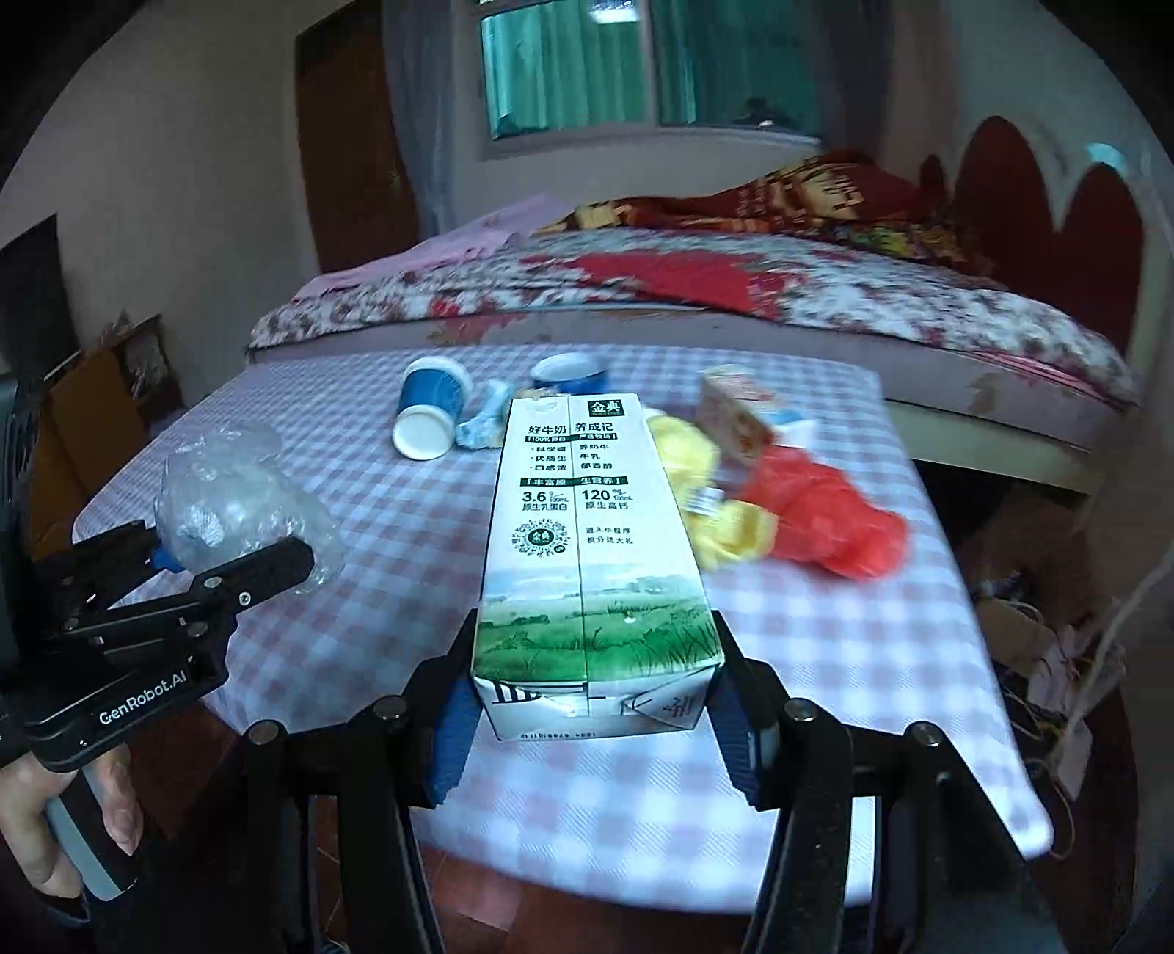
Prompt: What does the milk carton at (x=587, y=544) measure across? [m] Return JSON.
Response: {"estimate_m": 0.053}

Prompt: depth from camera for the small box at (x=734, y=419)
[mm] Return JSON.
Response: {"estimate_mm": 318}

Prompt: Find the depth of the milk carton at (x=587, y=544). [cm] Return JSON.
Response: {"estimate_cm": 11.3}

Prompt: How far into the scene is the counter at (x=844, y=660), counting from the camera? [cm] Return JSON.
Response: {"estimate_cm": 18.8}

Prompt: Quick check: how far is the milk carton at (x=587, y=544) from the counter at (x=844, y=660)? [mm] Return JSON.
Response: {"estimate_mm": 161}

